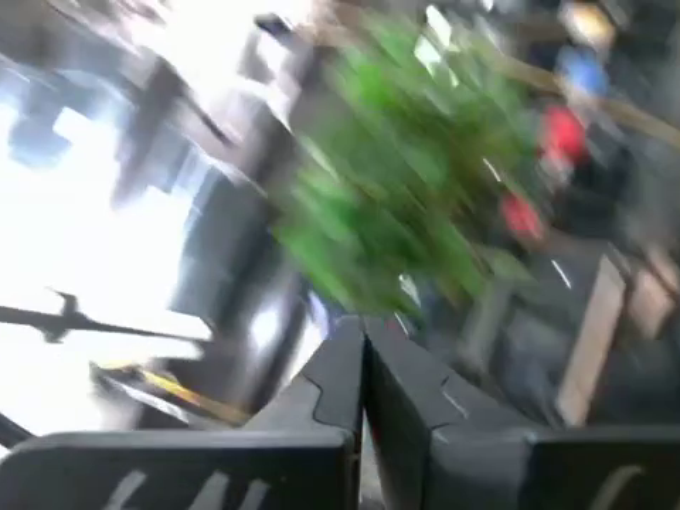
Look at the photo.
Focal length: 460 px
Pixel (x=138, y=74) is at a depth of 2.25 m.
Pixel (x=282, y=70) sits 2.25 m from the camera.
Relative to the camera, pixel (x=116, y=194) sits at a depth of 2.23 m.
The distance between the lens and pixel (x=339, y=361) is 0.08 m.
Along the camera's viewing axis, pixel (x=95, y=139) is 2.22 m out.
